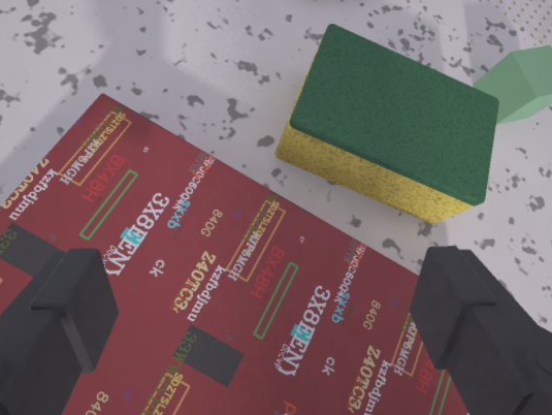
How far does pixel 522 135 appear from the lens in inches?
9.39

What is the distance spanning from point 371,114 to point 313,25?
97mm

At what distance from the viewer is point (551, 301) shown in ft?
0.673

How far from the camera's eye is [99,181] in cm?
14.7

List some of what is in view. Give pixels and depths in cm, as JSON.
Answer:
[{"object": "sponge", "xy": [391, 128], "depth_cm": 16.9}, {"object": "book", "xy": [206, 324], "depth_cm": 13.9}, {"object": "block", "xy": [525, 83], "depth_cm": 21.0}]

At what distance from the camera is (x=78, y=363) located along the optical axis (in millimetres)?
84

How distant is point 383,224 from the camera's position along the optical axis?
19.8 centimetres

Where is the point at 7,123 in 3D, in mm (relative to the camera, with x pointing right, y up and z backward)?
(-130, 41, -171)

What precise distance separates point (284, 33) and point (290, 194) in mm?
106

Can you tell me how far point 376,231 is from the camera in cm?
19.5

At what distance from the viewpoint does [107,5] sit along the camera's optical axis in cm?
20.3

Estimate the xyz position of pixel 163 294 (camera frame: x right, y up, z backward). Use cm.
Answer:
(-4.4, -3.4, -13.9)

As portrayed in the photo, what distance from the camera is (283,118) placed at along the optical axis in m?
0.205

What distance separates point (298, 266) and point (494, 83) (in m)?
0.180
